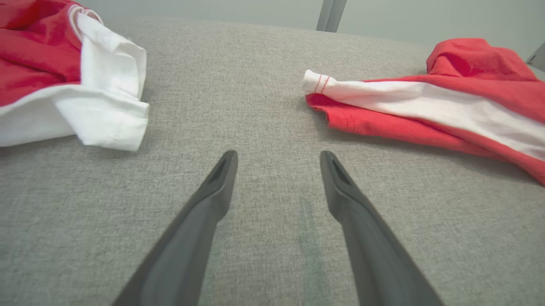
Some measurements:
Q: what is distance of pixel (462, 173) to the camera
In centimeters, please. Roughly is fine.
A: 16 cm
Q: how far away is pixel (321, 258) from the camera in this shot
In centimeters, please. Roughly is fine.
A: 11 cm
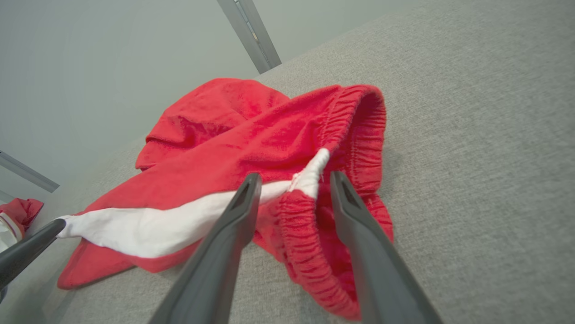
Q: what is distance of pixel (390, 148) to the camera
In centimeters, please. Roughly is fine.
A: 15 cm
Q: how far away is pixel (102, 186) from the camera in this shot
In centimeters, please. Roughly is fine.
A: 32 cm
